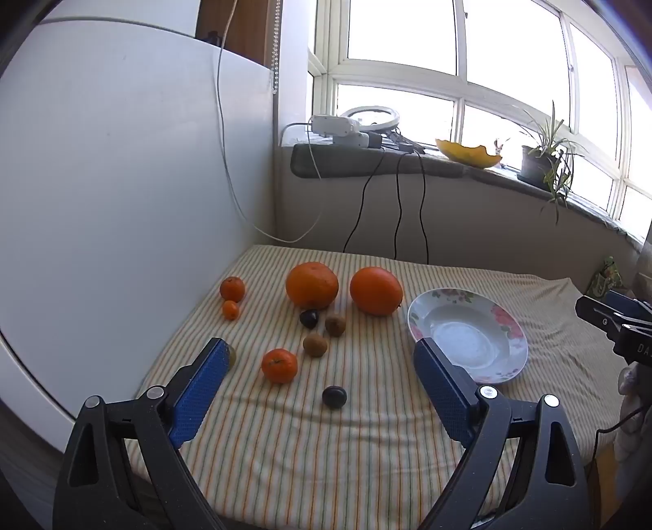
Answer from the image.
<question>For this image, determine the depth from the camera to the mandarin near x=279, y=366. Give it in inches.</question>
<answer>9.5</answer>
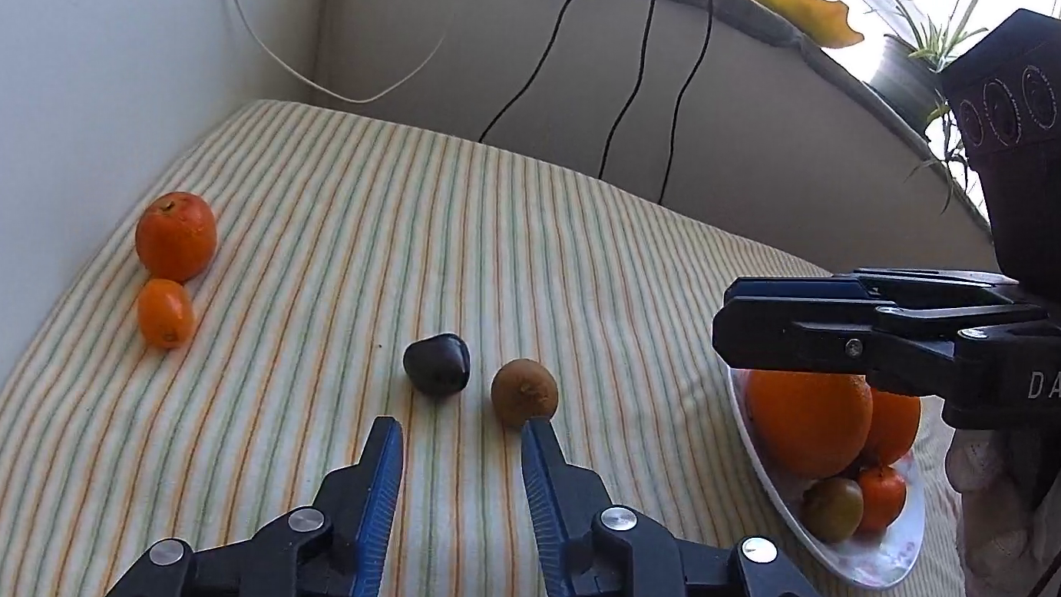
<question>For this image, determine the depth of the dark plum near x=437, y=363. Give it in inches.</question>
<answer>6.7</answer>
